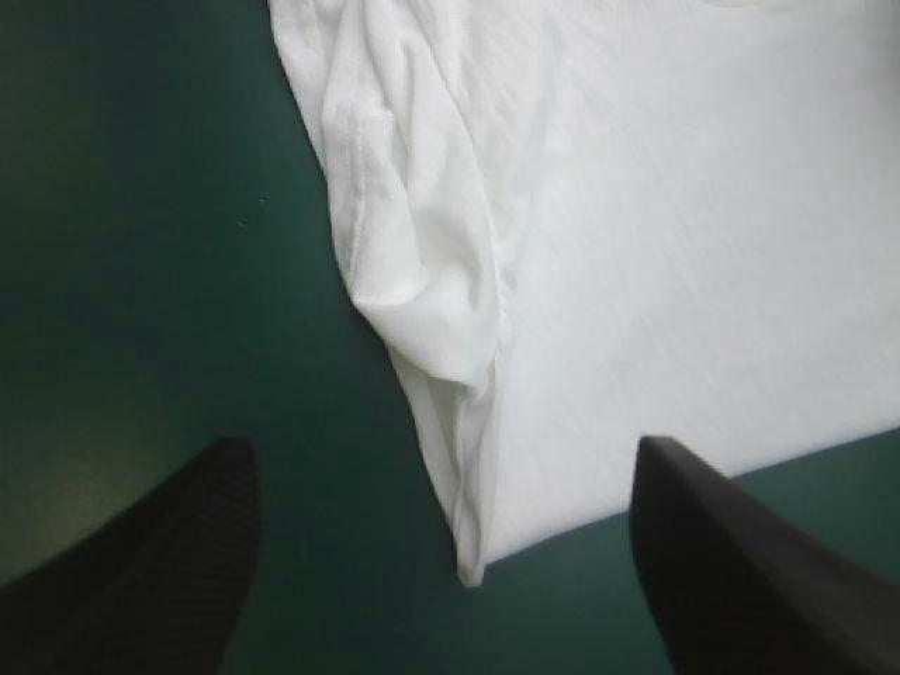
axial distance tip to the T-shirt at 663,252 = 19 cm
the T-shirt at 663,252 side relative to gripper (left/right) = right
